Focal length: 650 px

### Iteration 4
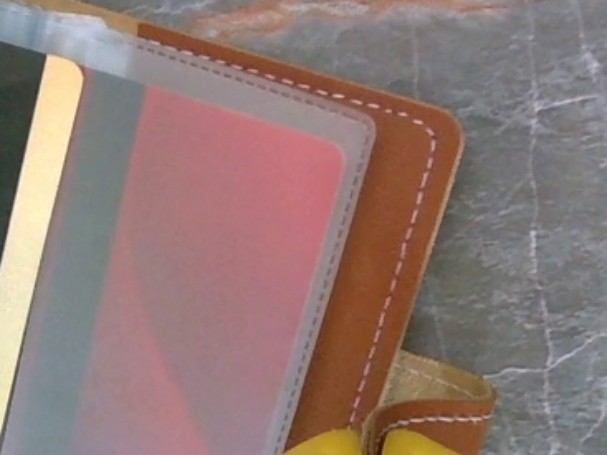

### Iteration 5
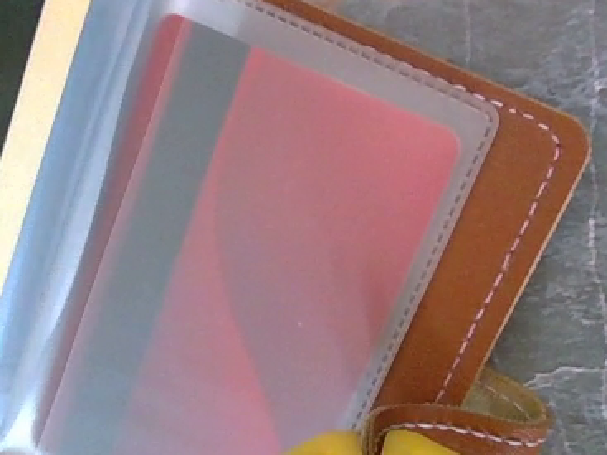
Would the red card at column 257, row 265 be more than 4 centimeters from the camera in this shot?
Yes.


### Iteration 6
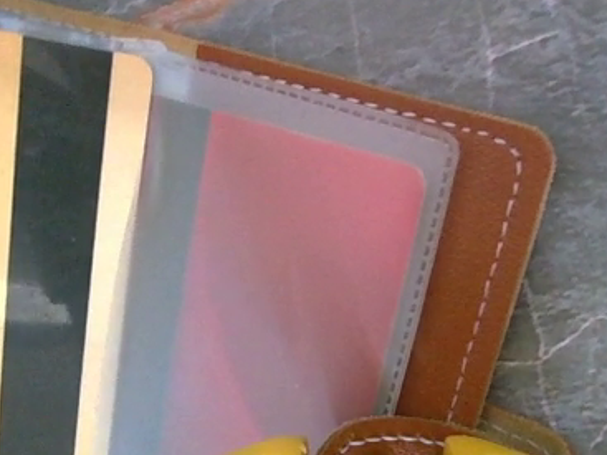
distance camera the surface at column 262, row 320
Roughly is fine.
10 centimeters.

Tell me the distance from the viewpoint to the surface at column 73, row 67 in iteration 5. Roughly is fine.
11 centimeters.

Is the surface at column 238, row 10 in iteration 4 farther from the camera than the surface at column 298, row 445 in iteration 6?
Yes.

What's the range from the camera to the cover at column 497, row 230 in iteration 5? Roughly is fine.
9 centimeters.

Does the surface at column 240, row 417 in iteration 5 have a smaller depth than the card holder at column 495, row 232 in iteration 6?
No.

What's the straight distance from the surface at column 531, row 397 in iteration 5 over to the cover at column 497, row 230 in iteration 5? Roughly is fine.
3 centimeters.

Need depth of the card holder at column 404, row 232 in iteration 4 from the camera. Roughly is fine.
10 centimeters.

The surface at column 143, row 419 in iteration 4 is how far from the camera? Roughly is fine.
12 centimeters.

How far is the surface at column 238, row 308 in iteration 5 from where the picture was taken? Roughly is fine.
11 centimeters.

